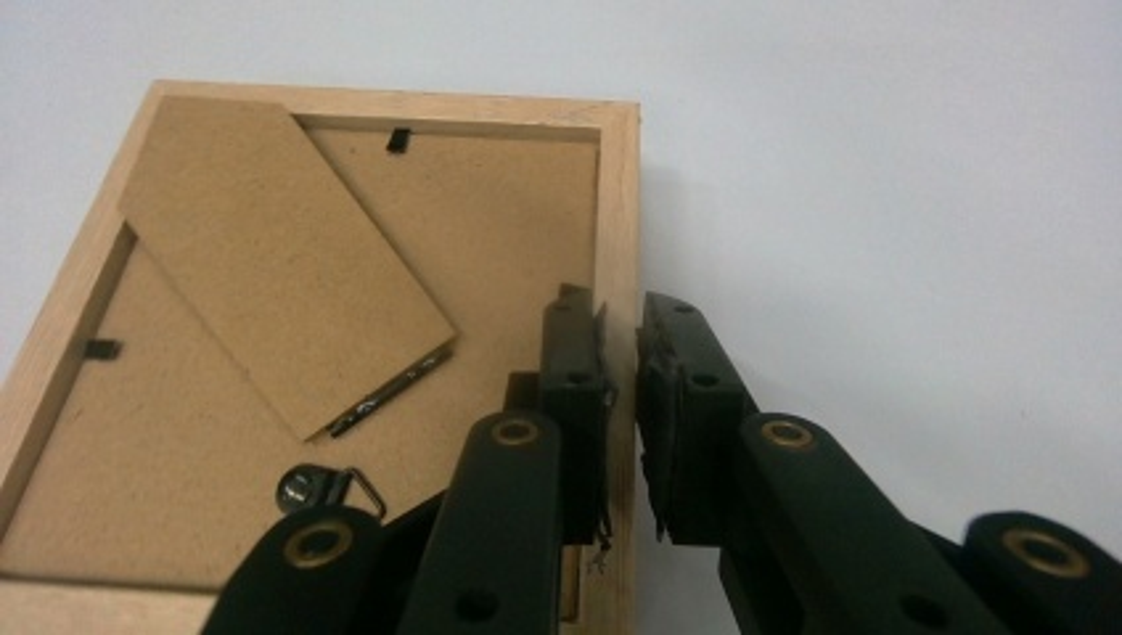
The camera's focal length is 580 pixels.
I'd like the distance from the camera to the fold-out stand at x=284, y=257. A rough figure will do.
Around 102 millimetres
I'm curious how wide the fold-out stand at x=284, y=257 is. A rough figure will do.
Around 34 millimetres
